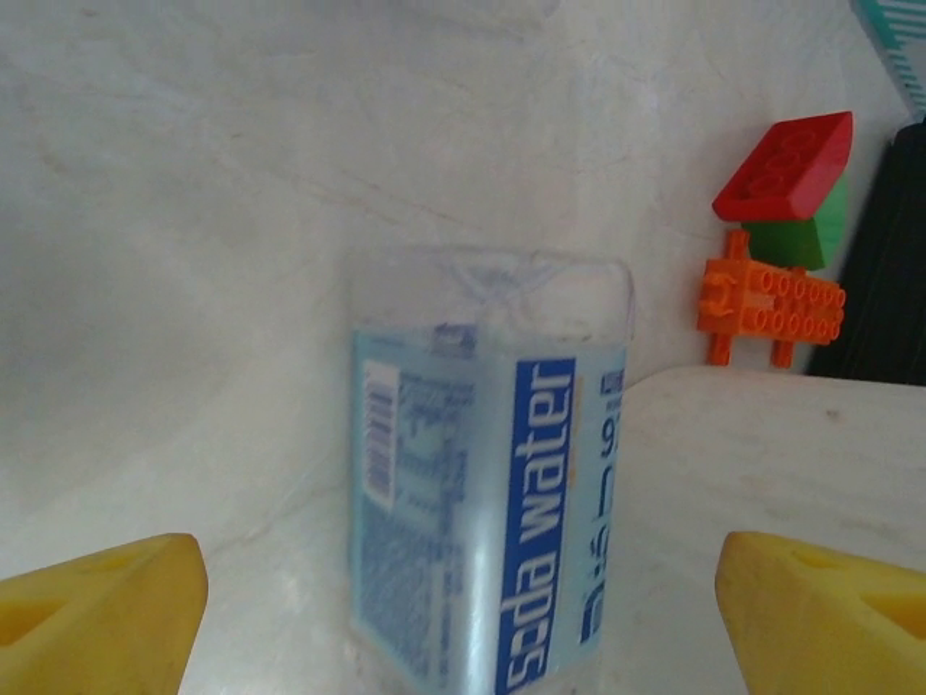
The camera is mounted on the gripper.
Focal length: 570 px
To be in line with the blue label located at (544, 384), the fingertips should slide 2 cm to the right.
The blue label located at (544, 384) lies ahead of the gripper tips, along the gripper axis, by 3 cm.
